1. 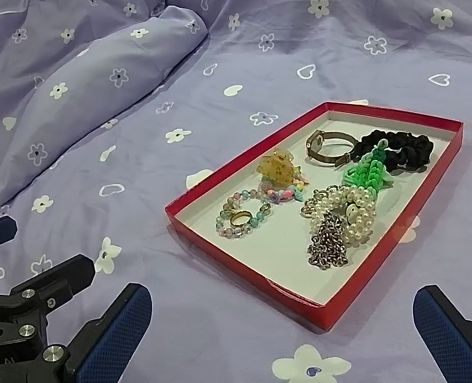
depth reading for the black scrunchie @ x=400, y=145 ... 32 cm
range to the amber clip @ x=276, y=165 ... 33 cm
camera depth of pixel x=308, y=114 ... 43 cm
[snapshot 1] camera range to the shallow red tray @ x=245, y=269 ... 23 cm
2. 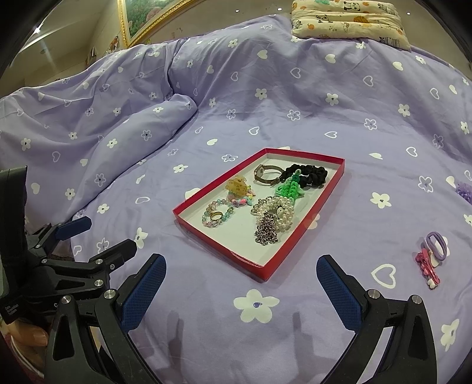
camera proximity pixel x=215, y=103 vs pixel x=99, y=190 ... Pixel x=99, y=190
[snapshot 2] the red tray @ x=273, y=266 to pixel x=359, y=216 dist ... 16 cm
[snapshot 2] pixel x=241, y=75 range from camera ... 54 cm
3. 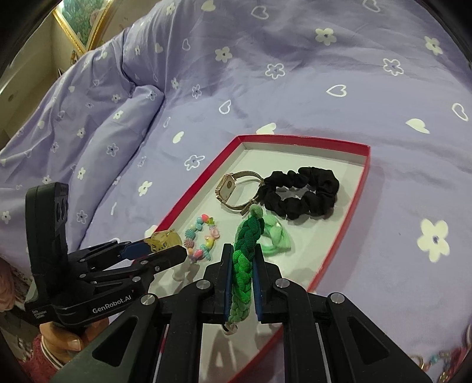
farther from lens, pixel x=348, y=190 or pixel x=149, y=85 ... Pixel x=149, y=85
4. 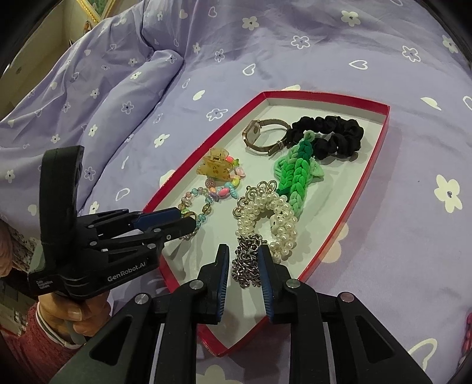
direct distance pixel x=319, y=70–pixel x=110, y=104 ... 62 cm
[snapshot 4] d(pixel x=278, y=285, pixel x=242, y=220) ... 9 cm
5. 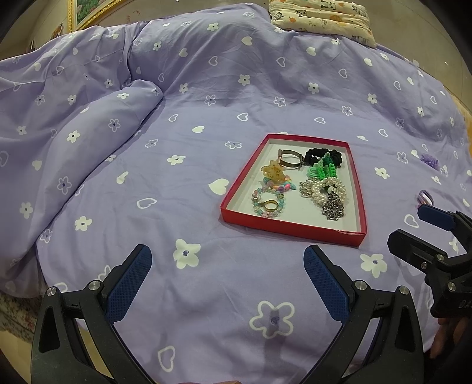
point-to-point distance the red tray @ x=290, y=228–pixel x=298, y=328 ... 13 cm
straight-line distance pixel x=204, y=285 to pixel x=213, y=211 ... 12 cm
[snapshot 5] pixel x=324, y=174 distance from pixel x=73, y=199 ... 56 cm
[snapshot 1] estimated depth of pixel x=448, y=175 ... 27 cm
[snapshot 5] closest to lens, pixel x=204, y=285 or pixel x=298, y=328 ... Pixel x=298, y=328
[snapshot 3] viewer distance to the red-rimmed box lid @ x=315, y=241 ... 15 cm
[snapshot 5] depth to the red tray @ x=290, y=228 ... 22 cm
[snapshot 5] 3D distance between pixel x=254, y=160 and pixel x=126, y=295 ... 34 cm
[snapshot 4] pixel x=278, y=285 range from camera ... 8 cm
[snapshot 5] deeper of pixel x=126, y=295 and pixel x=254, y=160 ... Pixel x=254, y=160
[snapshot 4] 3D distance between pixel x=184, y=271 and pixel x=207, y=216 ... 7 cm
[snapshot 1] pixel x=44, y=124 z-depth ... 56 cm
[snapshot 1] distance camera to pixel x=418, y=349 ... 15 cm
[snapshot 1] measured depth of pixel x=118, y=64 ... 65 cm
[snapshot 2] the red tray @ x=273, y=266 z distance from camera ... 19 cm
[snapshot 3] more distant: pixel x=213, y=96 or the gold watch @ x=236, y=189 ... Pixel x=213, y=96
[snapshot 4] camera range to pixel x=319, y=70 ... 24 cm
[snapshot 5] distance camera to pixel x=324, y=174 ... 30 cm
